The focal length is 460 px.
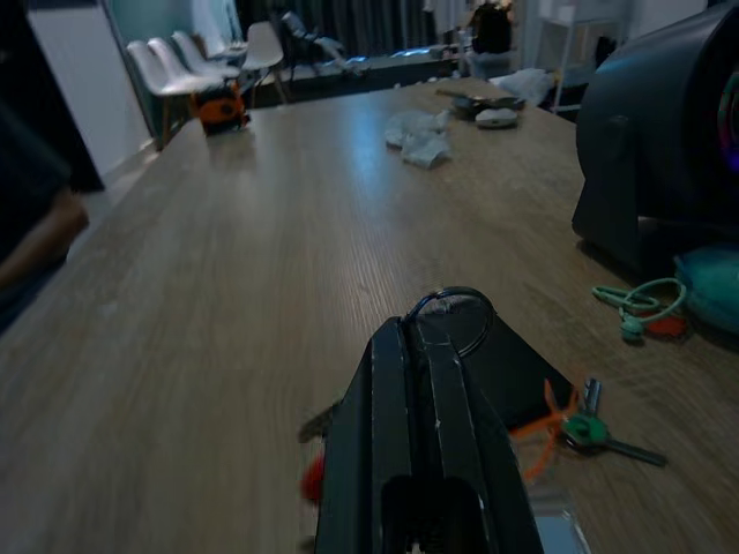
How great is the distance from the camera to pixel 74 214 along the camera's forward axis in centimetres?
82.1

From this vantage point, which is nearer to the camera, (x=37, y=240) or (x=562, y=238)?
(x=562, y=238)

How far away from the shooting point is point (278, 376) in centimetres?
29.4

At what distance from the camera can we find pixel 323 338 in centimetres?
31.9

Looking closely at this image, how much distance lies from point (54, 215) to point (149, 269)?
50.5 cm

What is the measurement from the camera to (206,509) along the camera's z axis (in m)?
0.223

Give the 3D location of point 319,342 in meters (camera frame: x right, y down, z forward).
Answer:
(-0.035, 0.042, 0.316)

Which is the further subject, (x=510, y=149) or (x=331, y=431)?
(x=510, y=149)

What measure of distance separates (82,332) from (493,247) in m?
0.339

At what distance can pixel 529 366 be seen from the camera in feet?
0.889

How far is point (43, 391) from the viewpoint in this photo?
0.309 metres

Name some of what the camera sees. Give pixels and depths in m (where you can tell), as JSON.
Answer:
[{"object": "green-headed keys", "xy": [595, 429], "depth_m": 0.231}, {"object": "thin key ring", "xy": [452, 319]}]

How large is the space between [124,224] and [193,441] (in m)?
0.379

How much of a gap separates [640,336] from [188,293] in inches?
13.24

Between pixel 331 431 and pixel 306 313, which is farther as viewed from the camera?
pixel 306 313

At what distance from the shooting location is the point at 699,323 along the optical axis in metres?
0.288

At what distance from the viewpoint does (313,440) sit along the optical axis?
0.818 ft

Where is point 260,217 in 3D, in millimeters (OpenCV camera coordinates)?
(-121, -68, 509)
